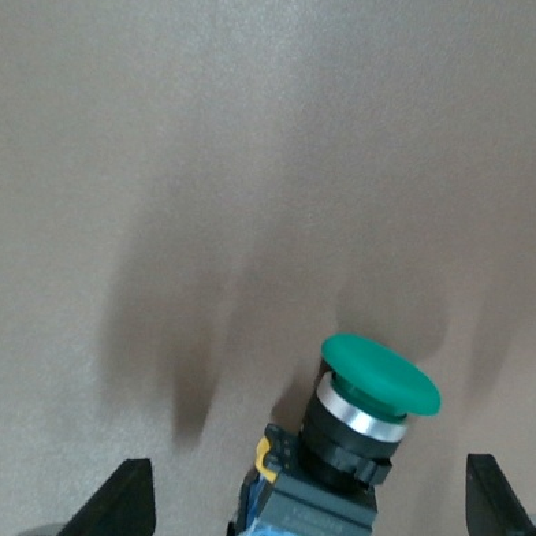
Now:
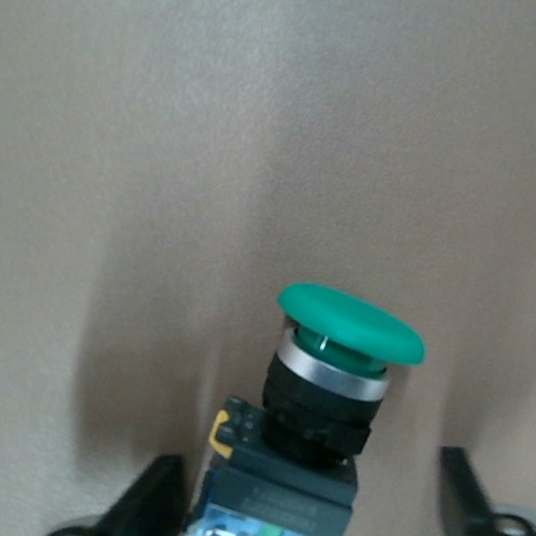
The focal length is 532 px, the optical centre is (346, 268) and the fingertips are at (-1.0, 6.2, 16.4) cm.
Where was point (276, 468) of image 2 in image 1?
[311, 493]
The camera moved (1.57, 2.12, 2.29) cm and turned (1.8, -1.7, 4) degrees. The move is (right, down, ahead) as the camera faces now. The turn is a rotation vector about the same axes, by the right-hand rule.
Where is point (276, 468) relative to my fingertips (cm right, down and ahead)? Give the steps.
Match in image 1: (311, 493)
Lens distortion: small
Without the rotation = (311, 493) rotated by (-1.8, 1.7, -4) degrees = (343, 514)
Disparity in x = 343 - 276 = 67 px
Pixels from centre = 343 - 346 = -3 px
Depth = (focal length * move right - pixels from centre * move ahead) / disparity = (532 * 1.57 - (-3) * 2.29) / 67 = (835.24 - (-6.87)) / 67 = 842.11 / 67 = 12.6 cm
Right of the camera = (x - centre x) * depth / focal length = (276 - 346) * 12.6 / 532 = -1.7 cm
Down from the camera = (y - centre y) * depth / focal length = (468 - 268) * 12.6 / 532 = 4.7 cm
From the fingertips = (right, down, depth) - fingertips = (-1.7, 4.7, 12.6) - (-1.0, 6.2, 16.4) = (-0.7, -1.5, -3.8) cm
Between the fingers? maybe
